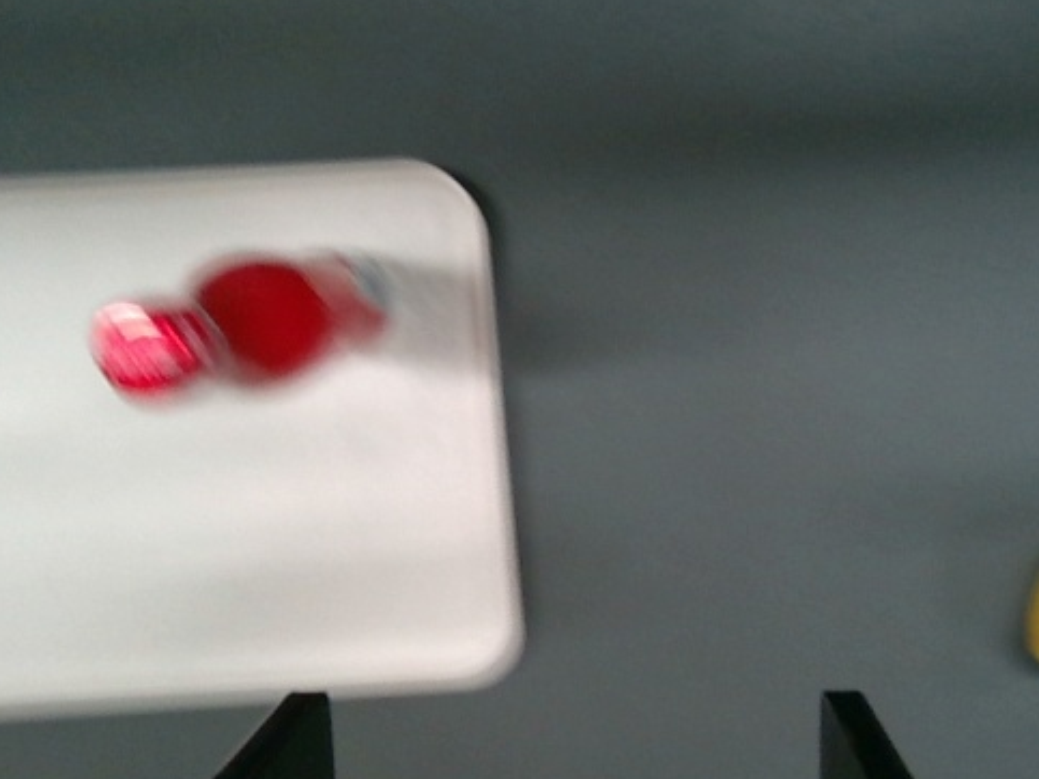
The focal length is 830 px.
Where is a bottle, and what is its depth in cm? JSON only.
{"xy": [257, 319], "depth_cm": 24.8}
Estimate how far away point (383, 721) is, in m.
0.452
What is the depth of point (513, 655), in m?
0.448
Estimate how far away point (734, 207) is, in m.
0.404
